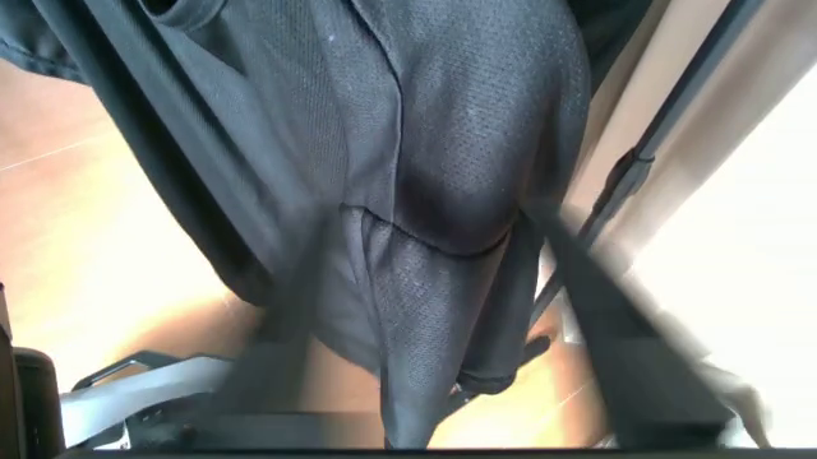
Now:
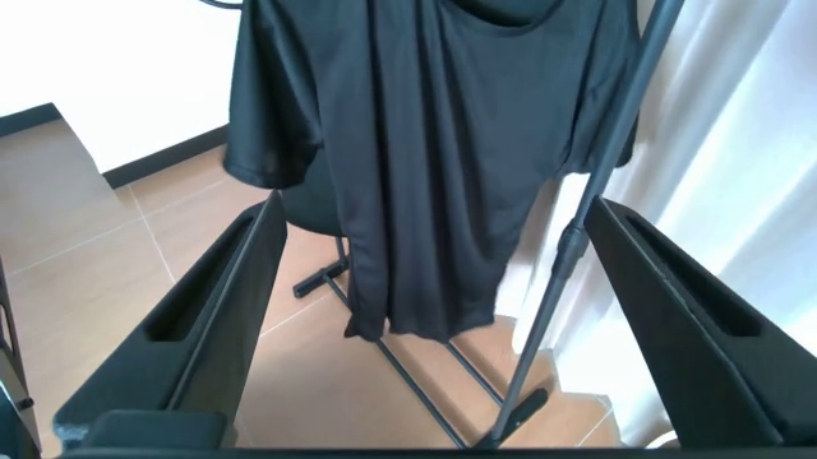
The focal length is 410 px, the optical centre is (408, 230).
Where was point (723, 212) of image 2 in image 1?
[799, 165]
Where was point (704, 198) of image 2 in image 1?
[782, 145]
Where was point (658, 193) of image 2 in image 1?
[725, 135]
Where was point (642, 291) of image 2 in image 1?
on the gripper
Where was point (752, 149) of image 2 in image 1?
out of view
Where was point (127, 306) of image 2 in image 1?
[131, 209]
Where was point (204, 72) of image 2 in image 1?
out of view
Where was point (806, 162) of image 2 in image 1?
out of view
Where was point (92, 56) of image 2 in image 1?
out of view
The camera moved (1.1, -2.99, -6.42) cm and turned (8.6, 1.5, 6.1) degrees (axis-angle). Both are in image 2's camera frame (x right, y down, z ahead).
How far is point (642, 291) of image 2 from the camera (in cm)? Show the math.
In image 1: it moves with the camera, so can't triangulate
Depth ≈ 11.4 cm
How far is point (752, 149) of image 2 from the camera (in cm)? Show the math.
In image 1: out of view, so can't triangulate
Depth ≈ 53.4 cm
